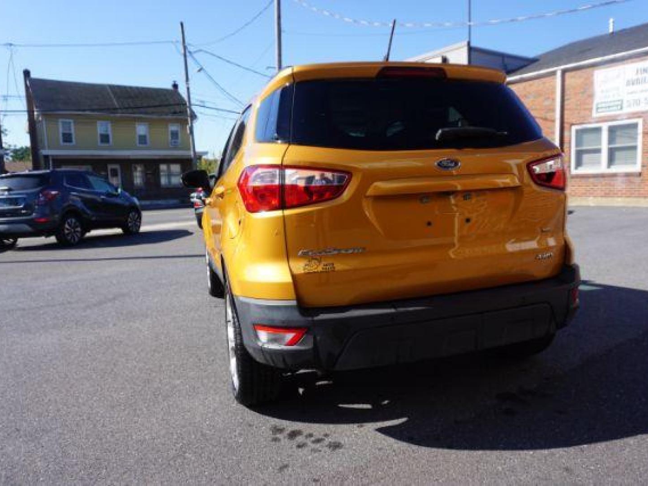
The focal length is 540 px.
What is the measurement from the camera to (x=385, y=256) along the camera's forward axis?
2612 mm

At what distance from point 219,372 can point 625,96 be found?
16.8 meters

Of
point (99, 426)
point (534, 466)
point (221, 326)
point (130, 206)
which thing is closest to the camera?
point (534, 466)

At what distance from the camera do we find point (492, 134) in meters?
2.89

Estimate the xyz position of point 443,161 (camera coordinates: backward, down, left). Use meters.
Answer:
(-2.68, -0.41, -0.60)

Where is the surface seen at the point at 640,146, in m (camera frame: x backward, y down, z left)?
(-16.11, -2.91, -9.53)

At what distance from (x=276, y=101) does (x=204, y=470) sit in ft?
6.11

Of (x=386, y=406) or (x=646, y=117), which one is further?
(x=646, y=117)

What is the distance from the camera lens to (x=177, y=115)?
131ft

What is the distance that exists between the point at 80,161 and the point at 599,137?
107 feet

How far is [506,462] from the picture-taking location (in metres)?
2.47

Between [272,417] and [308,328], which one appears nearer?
[308,328]

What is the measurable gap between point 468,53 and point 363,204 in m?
21.3

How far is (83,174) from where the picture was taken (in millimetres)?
12712

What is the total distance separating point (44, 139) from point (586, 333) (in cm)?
3917

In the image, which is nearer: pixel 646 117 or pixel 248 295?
pixel 248 295

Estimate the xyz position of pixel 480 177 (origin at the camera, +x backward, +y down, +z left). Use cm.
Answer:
(-273, -33, -80)

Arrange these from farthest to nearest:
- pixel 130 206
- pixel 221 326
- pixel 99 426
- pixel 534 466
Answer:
pixel 130 206, pixel 221 326, pixel 99 426, pixel 534 466

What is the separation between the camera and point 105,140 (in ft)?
124

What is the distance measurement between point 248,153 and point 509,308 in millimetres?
1567

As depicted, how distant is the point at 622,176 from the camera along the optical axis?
16.6 meters

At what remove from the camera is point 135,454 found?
2697 millimetres

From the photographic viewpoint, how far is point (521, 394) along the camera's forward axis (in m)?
3.17
